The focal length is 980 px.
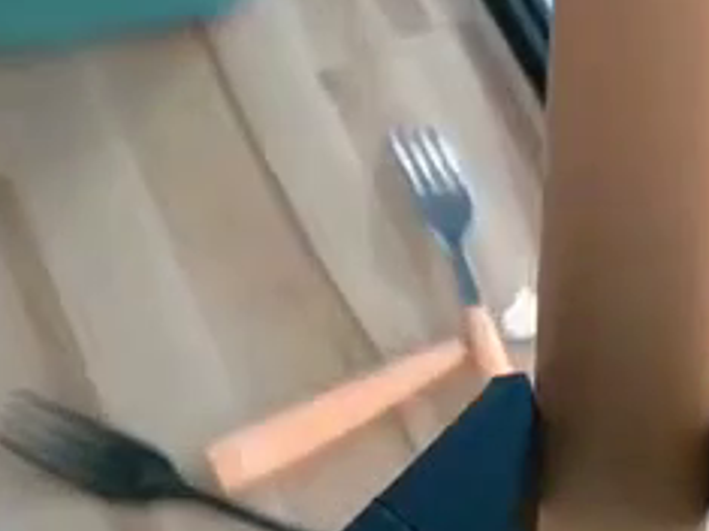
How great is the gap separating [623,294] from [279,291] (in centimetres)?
31.8

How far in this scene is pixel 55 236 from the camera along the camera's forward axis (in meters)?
0.402

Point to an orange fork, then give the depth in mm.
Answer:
[644, 119], 91 mm

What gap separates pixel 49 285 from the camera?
39.4 centimetres

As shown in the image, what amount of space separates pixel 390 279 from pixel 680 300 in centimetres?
32.5

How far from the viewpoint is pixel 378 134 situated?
0.447 metres

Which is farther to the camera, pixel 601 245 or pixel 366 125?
pixel 366 125

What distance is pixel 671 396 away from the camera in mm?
94

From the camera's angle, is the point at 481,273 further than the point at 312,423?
Yes

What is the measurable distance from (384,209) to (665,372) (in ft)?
1.110

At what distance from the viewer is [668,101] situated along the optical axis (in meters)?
0.090

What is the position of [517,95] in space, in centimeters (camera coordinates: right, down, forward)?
(7.8, -8.2, 46.8)

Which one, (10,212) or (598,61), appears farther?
(10,212)

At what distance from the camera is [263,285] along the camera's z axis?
0.407 meters

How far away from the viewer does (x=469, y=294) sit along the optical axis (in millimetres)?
416

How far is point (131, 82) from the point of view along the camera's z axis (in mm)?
437

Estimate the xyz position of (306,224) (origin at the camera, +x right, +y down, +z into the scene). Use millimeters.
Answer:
(-18, -17, 421)
